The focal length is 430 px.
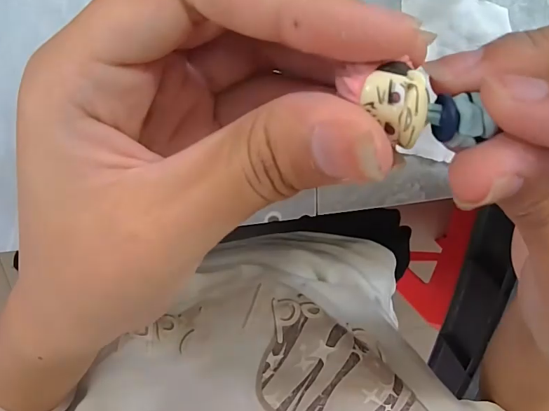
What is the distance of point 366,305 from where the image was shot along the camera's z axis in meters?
0.295

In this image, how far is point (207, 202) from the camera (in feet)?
0.263

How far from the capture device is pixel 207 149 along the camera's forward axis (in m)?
0.084

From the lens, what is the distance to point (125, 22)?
0.068m

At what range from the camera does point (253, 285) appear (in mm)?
250

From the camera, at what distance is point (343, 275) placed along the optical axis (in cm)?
30.9
